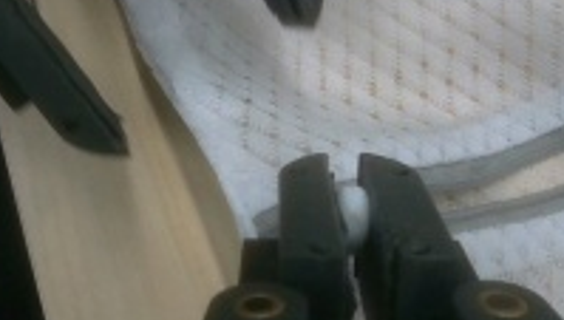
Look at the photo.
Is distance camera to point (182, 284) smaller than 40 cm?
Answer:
Yes
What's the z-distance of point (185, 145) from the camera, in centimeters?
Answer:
15.8 cm
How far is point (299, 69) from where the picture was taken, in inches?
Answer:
6.4 in
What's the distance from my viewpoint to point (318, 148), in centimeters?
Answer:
15.5 cm
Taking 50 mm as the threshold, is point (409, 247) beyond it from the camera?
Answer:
Yes
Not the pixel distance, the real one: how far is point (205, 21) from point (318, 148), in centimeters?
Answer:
4.8 cm
